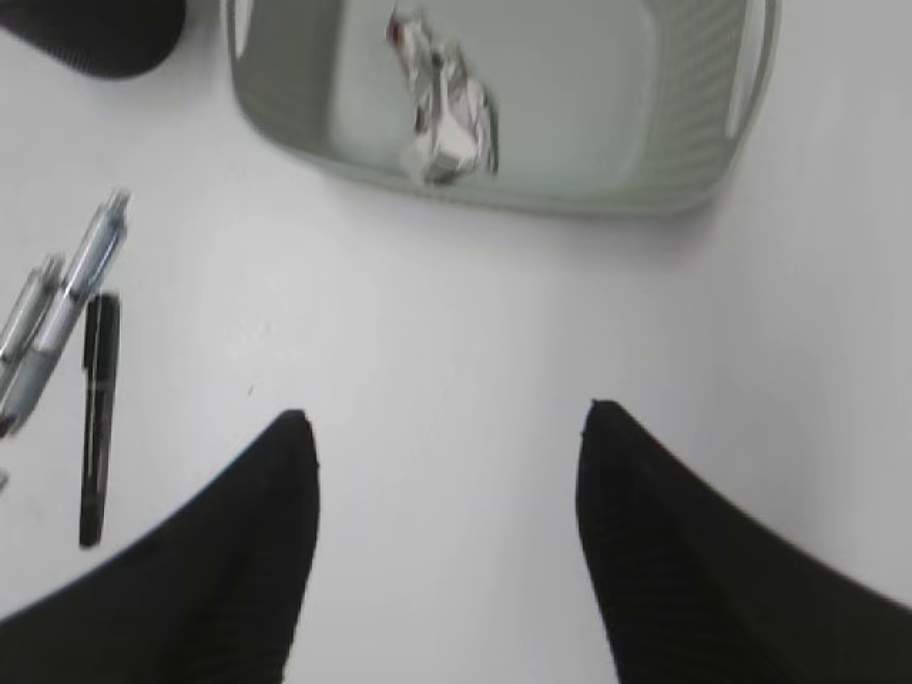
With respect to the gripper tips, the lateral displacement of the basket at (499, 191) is 2.7 cm to the right.
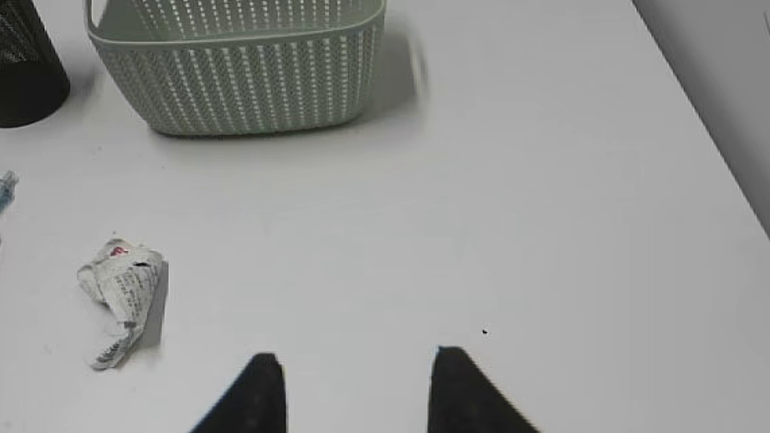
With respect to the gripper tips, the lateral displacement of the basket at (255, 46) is 5.9 cm to the left.
